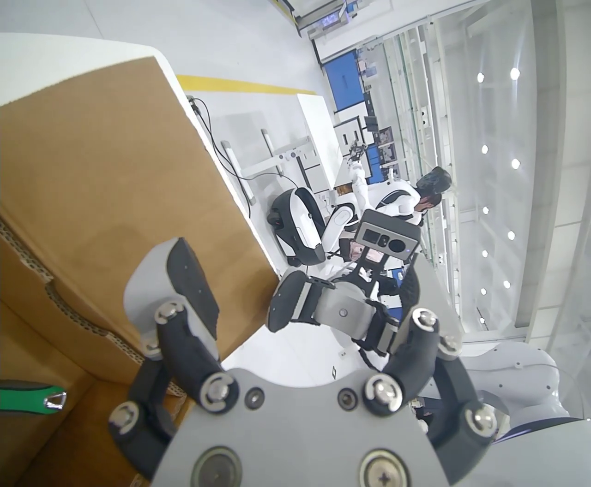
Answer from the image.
Input: At what distance from the camera does point [263, 240] appear?
Options: 3 feet | 20 feet | 11 feet | 6 feet
Output: 6 feet
Input: At what distance from the camera does point [531, 192] appear?
Options: 28 feet | 15 feet
Output: 15 feet
Input: At what distance from the camera does point [179, 62] appear?
Options: 4 feet | 10 feet | 16 feet | 7 feet
Output: 4 feet
Input: At what distance from the camera does point [528, 242] appear?
Options: 7 feet | 16 feet | 24 feet | 11 feet
Output: 16 feet
Input: At what distance from the camera does point [244, 183] appear?
Options: 5 feet | 4 feet
Output: 5 feet
Input: Which is closer to where the photo was taken from, point [431, 302] or point [117, 368]?
Options: point [117, 368] | point [431, 302]
Output: point [431, 302]
